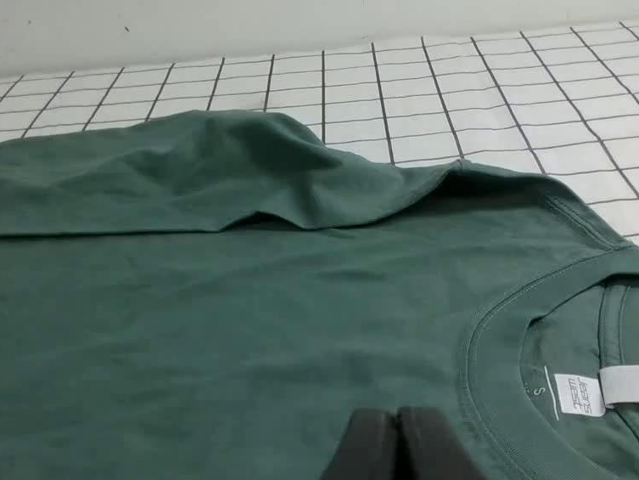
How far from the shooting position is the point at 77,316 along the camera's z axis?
0.403 meters

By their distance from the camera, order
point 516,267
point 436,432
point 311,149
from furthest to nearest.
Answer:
point 311,149 → point 516,267 → point 436,432

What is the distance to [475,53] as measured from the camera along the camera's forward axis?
26.88 inches

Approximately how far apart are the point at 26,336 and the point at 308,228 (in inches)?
6.34

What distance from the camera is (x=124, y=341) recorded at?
381mm

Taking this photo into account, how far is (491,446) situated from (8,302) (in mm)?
266

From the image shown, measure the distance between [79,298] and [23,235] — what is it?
0.279ft

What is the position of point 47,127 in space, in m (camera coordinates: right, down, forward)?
(-0.215, -0.089, 0.633)

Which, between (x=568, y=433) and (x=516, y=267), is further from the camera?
(x=516, y=267)

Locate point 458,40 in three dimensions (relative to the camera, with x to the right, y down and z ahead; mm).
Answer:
(130, -186, 718)

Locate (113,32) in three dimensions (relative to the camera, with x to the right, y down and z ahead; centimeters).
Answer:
(-18.9, -19.0, 73.3)

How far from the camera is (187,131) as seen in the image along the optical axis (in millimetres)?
522

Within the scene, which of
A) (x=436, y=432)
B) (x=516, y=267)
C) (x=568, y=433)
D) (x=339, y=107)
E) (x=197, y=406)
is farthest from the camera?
(x=339, y=107)

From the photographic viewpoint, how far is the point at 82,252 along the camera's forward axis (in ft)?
1.487

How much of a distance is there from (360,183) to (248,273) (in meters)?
0.095

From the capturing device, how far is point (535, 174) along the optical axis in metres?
0.451

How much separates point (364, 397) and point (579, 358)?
0.097 meters

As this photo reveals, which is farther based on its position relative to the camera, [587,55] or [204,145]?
[587,55]

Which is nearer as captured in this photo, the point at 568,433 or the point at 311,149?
the point at 568,433

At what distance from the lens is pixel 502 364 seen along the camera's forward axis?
33.7 centimetres

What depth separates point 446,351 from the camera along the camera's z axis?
349 mm

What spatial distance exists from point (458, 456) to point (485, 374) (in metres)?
0.246

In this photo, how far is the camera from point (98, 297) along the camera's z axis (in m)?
0.415
